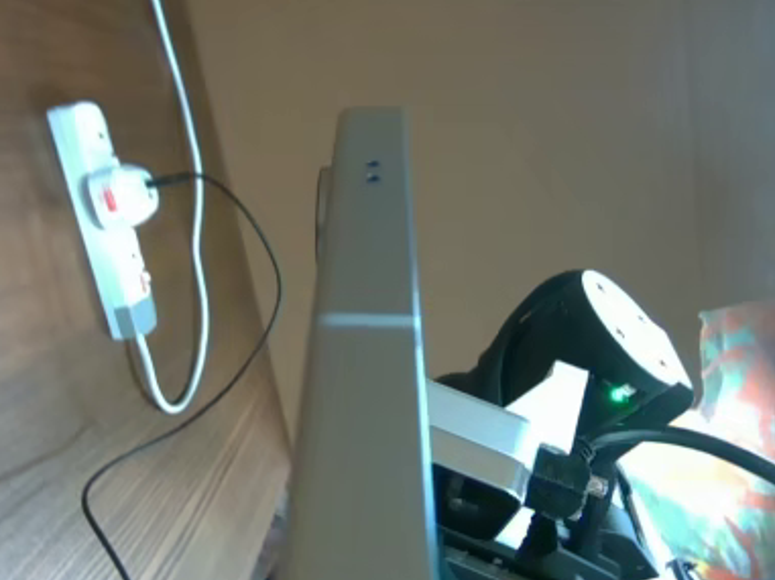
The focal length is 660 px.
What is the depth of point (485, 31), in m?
0.85
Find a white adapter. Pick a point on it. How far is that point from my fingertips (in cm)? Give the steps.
Where the fingertips would meet: at (362, 561), depth ≈ 9.5 cm
White adapter: at (112, 200), depth ≈ 53.2 cm
Ahead = object depth − fingertip depth = 53.2 − 9.5 = 43.7 cm
Right of the fingertips ≈ -20.7 cm
Down from the fingertips ≈ -13.7 cm
Total distance = √(ahead² + right² + down²) = √(43.7² + (-20.7)² + (-13.7)²) = 50.3 cm
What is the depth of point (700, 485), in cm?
303.3
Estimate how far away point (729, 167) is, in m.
0.87
